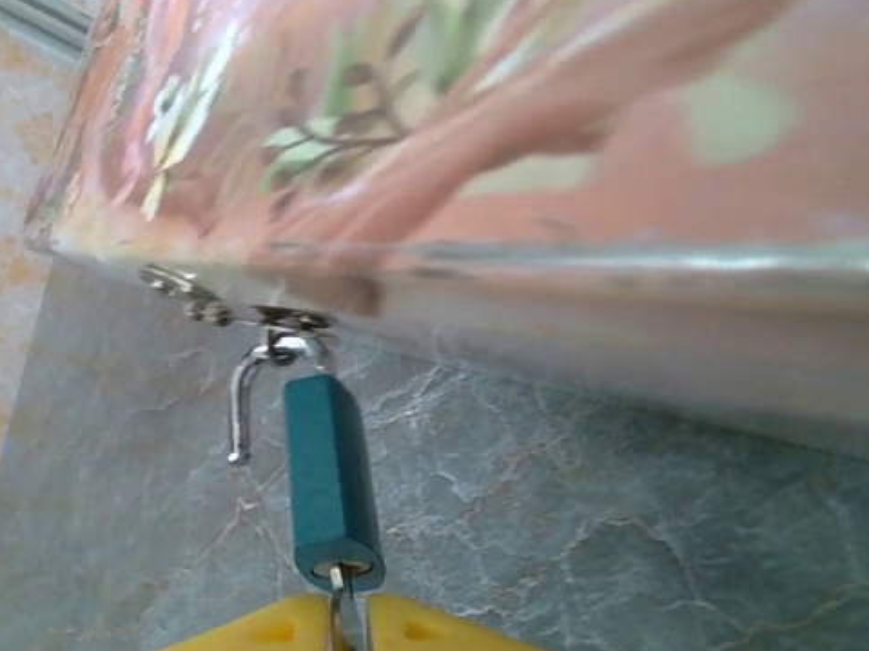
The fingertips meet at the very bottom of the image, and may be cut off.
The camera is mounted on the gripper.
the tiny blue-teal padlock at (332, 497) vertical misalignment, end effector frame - 18 millimetres up
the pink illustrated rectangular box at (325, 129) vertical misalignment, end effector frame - 62 millimetres up
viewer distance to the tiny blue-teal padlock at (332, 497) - 90 millimetres
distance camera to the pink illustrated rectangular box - 72 millimetres
